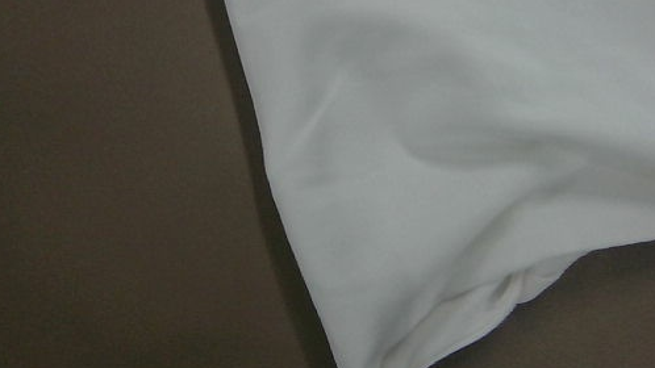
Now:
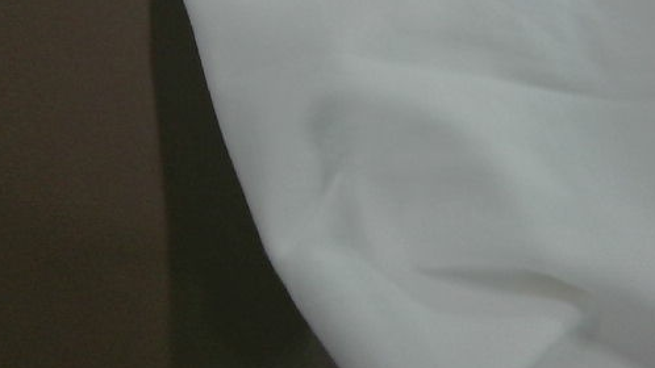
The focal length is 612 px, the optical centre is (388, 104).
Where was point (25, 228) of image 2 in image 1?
[170, 245]
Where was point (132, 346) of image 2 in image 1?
[272, 339]
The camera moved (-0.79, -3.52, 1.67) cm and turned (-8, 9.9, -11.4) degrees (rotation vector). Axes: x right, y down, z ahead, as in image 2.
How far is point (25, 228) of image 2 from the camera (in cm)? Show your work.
Match in image 1: (170, 245)
Lens distortion: small
Corrected for the turn = (170, 245) rotated by (8, -9.9, 11.4) degrees = (30, 106)
Disparity in y = 106 - 228 = -122 px
Pixels from centre = 106 - 104 = 2 px
Depth = (focal length * move down - pixels from centre * move ahead) / disparity = (612 * (-3.52) - 2 * 1.67) / (-122) = (-2154.24 - 3.34) / (-122) = -2157.58 / (-122) = 17.7 cm
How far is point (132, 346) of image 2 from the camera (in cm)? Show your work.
Match in image 1: (272, 339)
Lens distortion: small
Corrected for the turn = (272, 339) rotated by (8, -9.9, 11.4) degrees = (128, 218)
Disparity in y = 218 - 346 = -128 px
Pixels from centre = 218 - 104 = 114 px
Depth = (focal length * move down - pixels from centre * move ahead) / disparity = (612 * (-3.52) - 114 * 1.67) / (-128) = (-2154.24 - 190.38) / (-128) = -2344.62 / (-128) = 18.3 cm
